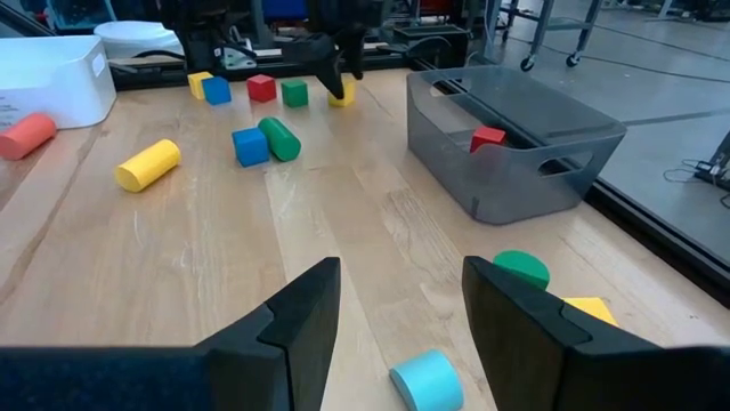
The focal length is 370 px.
[request] Should a centred tool travel away from or towards the right side of the frame to grab the yellow cylinder seen at (145, 167)?
[reply] away from
[request] Moving leftward in the image from the blue cube seen at (249, 138), is the gripper heading away from or toward the green block seen at (516, 260)?
[reply] away from
[request] In a mirror-image copy of this picture, where would the green block seen at (516, 260) be relative to the yellow cylinder seen at (145, 167): left or right?
[reply] left
[request] If you moved straight from the lens to each object at the same pace, which trip, to the green block seen at (516, 260) or the blue cube seen at (249, 138), would be quicker?
[reply] the green block
